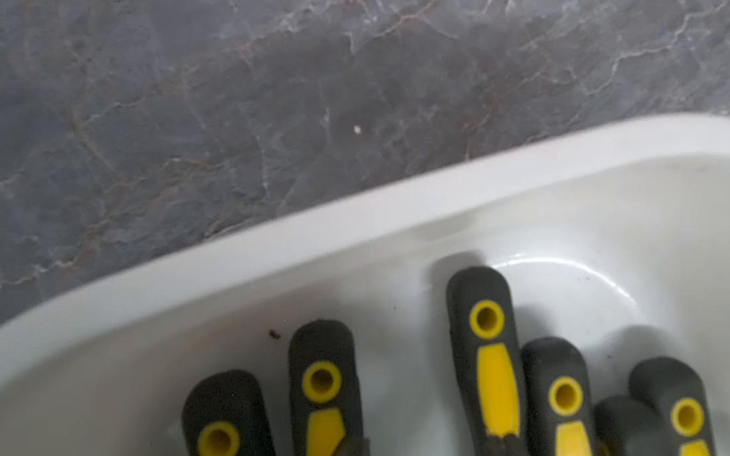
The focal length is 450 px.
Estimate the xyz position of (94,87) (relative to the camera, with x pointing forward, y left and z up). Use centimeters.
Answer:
(12.6, 6.9, 3.5)

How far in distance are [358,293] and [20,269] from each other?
3.27 inches

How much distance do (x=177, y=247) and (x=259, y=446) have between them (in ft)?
0.17

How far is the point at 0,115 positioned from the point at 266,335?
0.282ft

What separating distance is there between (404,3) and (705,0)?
0.10 m

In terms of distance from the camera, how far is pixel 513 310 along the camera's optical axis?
4.13 inches

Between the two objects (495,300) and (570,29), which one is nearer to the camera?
(495,300)

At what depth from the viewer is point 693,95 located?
0.12 metres

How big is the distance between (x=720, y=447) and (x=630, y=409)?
3.6 cm

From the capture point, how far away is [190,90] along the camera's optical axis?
0.411 feet

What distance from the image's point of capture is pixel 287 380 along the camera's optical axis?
0.12 m

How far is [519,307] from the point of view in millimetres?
115

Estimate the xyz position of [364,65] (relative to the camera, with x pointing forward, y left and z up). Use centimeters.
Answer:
(12.5, 0.0, 4.3)

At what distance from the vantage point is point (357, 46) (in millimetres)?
125

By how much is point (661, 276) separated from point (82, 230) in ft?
0.48

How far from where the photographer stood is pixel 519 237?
0.375 feet

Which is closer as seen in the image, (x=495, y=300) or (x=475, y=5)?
(x=495, y=300)

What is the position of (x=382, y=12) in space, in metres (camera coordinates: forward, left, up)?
(0.126, -0.006, 0.058)

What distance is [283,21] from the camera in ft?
0.41

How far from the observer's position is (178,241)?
12.3 centimetres
